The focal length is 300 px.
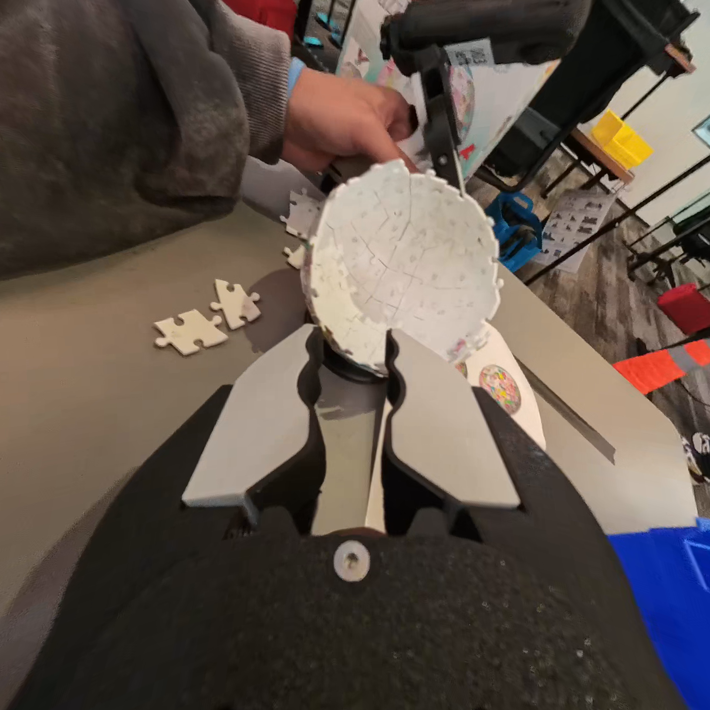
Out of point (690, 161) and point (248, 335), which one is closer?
point (248, 335)

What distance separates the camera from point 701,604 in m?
0.141

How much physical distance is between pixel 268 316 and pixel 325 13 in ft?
13.761

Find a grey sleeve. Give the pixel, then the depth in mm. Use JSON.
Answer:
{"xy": [115, 134], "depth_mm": 171}

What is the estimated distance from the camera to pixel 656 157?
13.707 feet

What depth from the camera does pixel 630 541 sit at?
0.174 meters

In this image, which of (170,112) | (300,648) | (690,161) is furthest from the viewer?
(690,161)

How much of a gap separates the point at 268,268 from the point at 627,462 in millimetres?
429

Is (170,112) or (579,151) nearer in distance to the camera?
(170,112)

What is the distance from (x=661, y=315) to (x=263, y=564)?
14.266 feet

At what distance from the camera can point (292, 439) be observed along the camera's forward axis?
7.5cm

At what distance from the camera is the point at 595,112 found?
49.12 inches

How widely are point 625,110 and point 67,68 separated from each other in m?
6.224

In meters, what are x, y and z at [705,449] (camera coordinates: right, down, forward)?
(2.183, 0.589, 1.856)

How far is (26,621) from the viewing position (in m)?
0.109

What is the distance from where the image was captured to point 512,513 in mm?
60

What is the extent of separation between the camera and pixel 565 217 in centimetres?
179.5

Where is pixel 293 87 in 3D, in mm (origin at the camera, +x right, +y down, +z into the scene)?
(-43, -186, 208)
